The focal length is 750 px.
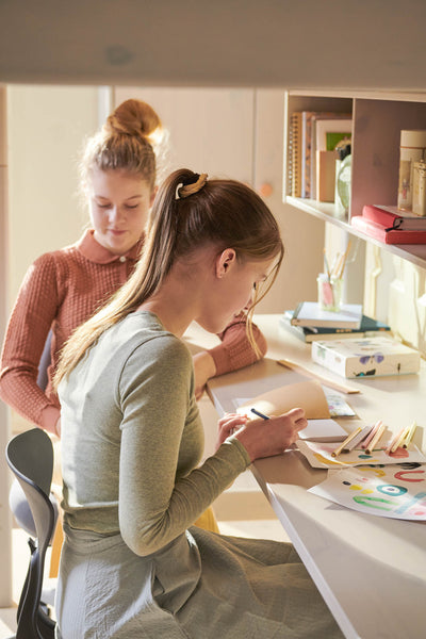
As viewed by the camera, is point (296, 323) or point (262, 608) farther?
point (296, 323)

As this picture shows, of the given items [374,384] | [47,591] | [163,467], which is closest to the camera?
[163,467]

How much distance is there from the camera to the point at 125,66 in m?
0.37

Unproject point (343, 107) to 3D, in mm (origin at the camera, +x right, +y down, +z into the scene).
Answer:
(419, -682, 2406)

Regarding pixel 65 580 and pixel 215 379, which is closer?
pixel 65 580

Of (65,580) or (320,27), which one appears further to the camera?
(65,580)

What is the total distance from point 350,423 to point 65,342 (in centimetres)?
71

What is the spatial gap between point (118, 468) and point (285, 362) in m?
0.87

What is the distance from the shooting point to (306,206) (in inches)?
90.1

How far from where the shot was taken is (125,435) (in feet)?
3.57

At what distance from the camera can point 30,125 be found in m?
3.52

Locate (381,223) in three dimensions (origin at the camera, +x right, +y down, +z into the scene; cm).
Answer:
(39, -22, 172)

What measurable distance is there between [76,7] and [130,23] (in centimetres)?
3

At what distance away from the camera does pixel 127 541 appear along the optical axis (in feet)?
3.65

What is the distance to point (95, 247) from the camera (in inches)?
80.1

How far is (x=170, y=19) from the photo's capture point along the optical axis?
37 cm

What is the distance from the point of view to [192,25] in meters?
0.37

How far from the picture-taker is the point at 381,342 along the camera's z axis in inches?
81.0

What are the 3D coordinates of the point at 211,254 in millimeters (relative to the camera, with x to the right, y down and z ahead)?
(-3, -114, 1311)

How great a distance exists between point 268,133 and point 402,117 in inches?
48.3

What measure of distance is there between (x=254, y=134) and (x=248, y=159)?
10cm

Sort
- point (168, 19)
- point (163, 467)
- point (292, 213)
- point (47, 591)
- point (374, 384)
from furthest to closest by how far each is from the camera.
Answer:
point (292, 213) → point (47, 591) → point (374, 384) → point (163, 467) → point (168, 19)

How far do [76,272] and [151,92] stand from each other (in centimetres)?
132
